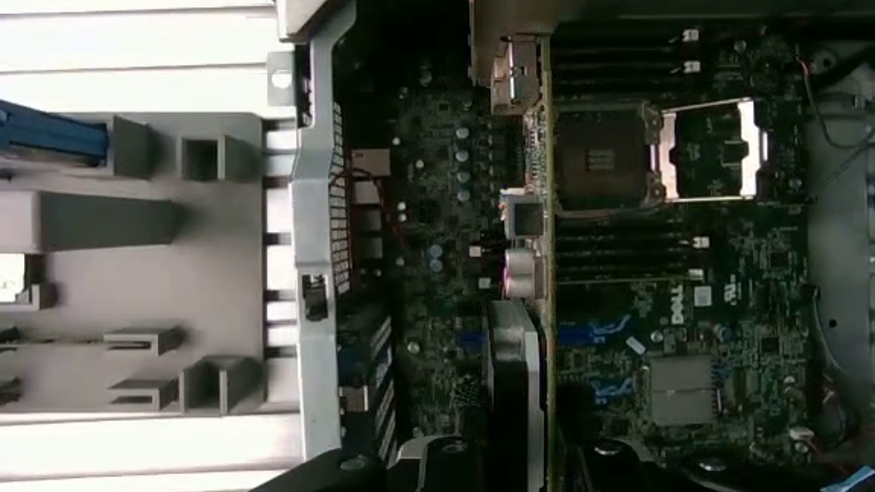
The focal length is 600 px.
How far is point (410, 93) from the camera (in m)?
0.401
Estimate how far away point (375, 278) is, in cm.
39.1
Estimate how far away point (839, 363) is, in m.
0.423
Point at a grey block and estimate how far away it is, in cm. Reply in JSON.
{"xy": [38, 220], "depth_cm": 27.3}
